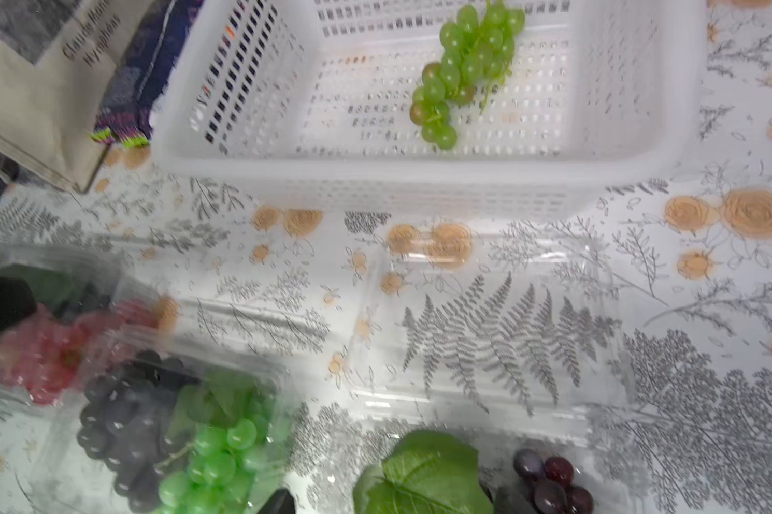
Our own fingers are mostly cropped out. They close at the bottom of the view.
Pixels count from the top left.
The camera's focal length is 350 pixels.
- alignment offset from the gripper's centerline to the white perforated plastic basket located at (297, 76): left: 10.2 cm and up: 12.9 cm
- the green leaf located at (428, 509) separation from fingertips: 10.5 cm
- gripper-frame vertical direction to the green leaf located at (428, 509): down
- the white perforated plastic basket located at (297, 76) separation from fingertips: 40.8 cm
